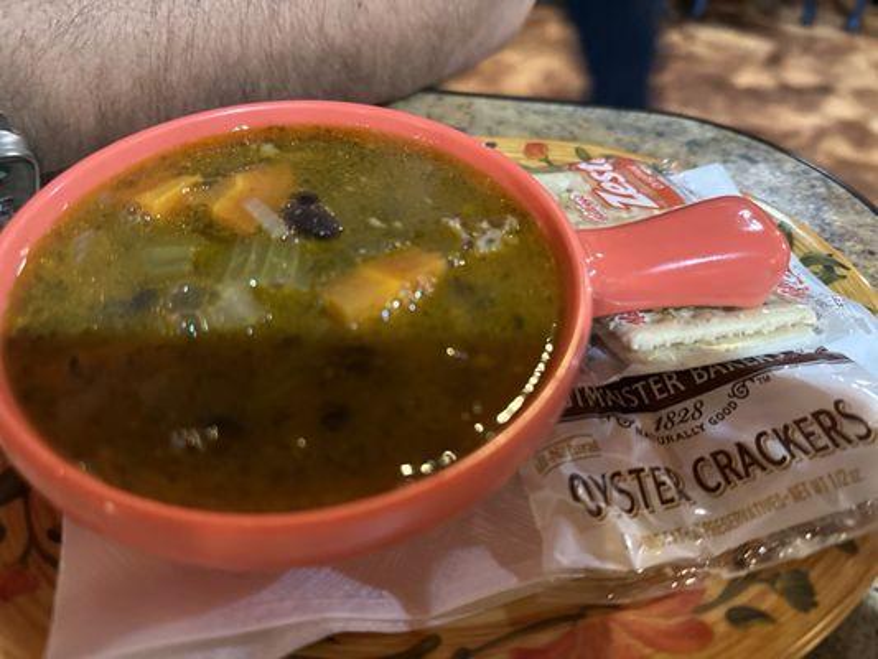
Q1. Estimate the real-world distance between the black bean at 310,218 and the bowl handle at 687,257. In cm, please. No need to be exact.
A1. 8

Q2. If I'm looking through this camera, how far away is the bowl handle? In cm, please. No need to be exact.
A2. 30

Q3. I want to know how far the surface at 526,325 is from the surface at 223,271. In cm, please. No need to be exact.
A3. 6

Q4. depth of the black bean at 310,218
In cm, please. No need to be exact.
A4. 31

